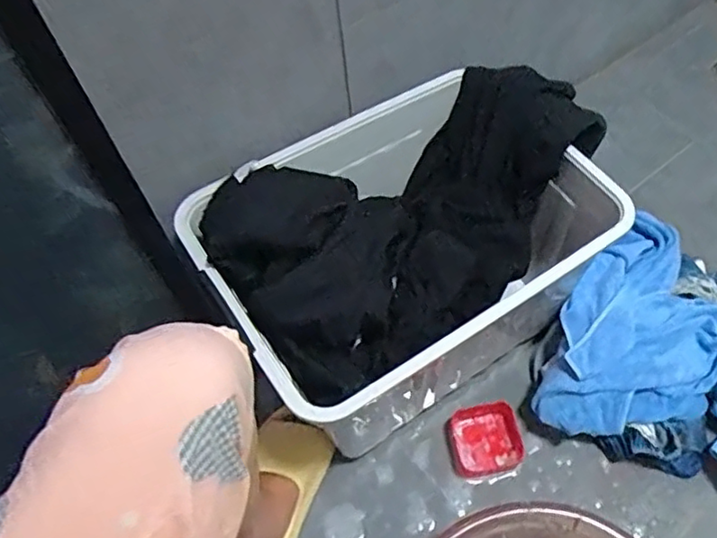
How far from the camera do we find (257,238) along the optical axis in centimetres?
66.1

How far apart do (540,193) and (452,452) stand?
362 millimetres

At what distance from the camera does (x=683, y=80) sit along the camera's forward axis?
1145 mm

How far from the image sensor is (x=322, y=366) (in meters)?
0.680

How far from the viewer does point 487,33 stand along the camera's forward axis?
921 millimetres

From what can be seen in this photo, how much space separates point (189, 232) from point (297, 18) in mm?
267

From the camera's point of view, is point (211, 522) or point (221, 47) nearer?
point (211, 522)

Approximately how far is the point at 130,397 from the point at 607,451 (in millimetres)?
631

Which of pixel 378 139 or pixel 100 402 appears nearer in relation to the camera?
pixel 100 402

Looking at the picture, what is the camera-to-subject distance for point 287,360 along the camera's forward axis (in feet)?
2.194

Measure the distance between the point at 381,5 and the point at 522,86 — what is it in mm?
204

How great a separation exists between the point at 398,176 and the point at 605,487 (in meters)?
0.505

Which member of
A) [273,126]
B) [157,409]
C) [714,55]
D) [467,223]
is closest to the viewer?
[157,409]

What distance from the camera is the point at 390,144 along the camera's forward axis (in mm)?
825

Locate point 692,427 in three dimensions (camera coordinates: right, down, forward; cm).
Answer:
(44.5, 21.1, 77.1)

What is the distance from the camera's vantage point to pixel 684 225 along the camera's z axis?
3.252 ft

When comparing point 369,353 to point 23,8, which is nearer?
point 23,8

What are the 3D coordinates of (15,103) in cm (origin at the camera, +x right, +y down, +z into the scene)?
(-27.6, -13.6, 55.3)

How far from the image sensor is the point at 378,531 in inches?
30.87

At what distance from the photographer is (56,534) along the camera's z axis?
0.397m

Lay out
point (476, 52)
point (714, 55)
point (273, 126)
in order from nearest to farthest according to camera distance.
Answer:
point (273, 126)
point (476, 52)
point (714, 55)

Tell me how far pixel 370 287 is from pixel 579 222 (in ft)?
0.922

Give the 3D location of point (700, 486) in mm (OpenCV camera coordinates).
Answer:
(452, 287, 763)
